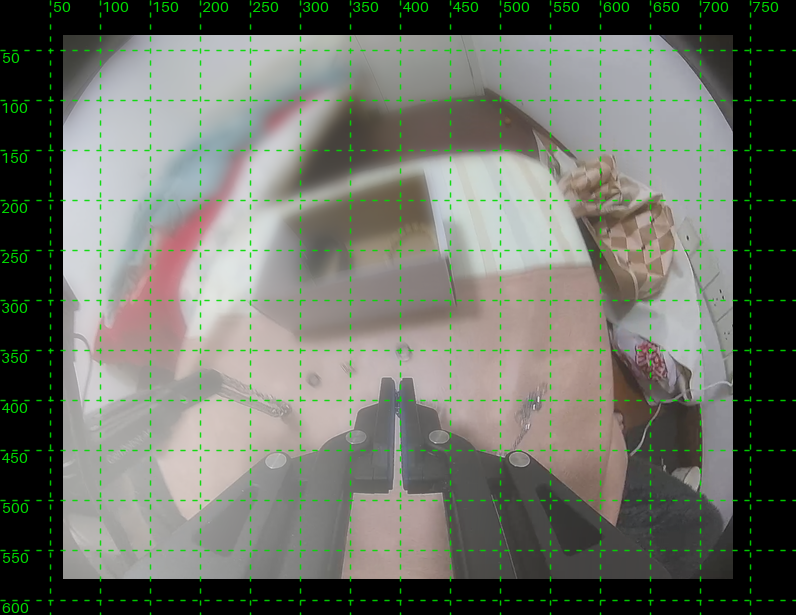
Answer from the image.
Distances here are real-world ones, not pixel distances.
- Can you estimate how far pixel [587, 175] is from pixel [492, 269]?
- approx. 50.1cm
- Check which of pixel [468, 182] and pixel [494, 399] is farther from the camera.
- pixel [468, 182]
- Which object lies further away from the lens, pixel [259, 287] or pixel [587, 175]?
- pixel [587, 175]
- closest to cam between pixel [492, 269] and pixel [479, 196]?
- pixel [492, 269]
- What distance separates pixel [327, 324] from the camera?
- approx. 25.3cm
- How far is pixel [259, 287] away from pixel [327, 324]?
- approx. 7.9cm
